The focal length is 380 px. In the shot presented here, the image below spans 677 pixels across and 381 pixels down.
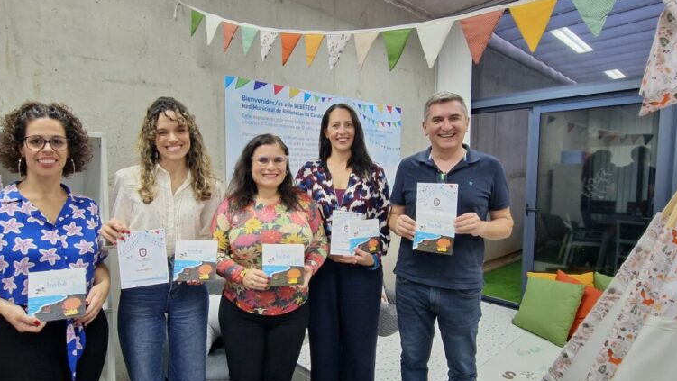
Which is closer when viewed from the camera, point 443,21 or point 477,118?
point 443,21

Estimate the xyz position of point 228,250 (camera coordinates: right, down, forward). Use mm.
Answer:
(-459, 250, 1532)

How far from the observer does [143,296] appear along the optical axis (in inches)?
58.3

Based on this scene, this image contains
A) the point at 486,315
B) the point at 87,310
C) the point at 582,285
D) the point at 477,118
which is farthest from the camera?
the point at 477,118

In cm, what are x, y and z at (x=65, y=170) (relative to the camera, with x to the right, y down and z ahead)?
(-107, -8, 140)

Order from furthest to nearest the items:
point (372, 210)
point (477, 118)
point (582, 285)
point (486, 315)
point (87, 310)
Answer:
point (477, 118)
point (486, 315)
point (582, 285)
point (372, 210)
point (87, 310)

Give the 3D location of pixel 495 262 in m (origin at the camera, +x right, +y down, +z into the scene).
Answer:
(2.35, 1.11, 6.04)

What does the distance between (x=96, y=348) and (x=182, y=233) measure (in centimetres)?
51

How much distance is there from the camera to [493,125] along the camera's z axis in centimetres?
581

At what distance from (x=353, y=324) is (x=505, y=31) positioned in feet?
14.7

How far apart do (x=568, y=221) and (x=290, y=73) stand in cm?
328

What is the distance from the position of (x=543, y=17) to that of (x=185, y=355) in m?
2.13

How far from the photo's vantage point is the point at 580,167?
4.18m

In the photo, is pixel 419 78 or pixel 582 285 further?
pixel 419 78

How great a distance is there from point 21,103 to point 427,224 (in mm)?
2112

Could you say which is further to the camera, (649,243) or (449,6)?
(449,6)

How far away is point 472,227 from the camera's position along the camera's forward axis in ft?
5.15

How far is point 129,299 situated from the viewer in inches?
58.4

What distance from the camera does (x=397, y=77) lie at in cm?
419

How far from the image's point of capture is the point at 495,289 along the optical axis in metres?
4.88

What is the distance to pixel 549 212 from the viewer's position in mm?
4281

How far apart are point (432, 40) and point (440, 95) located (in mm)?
488

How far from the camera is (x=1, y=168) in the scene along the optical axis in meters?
1.75
